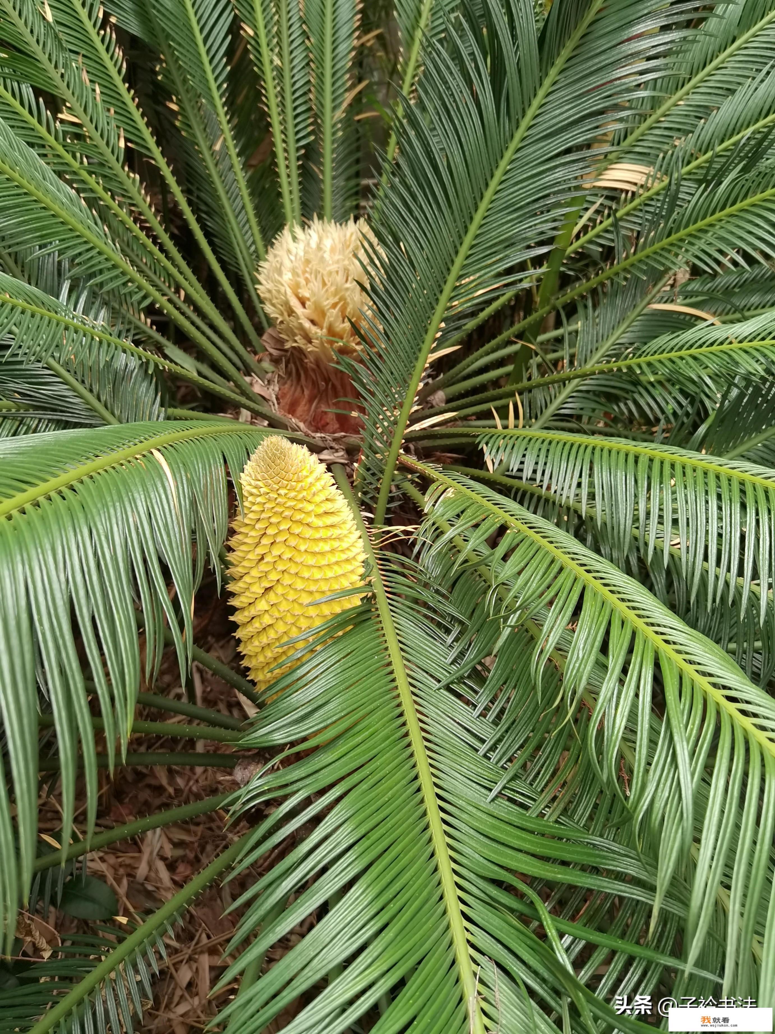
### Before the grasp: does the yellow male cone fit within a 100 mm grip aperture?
no

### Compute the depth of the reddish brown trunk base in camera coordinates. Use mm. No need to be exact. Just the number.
1390

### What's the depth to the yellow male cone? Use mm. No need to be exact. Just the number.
972

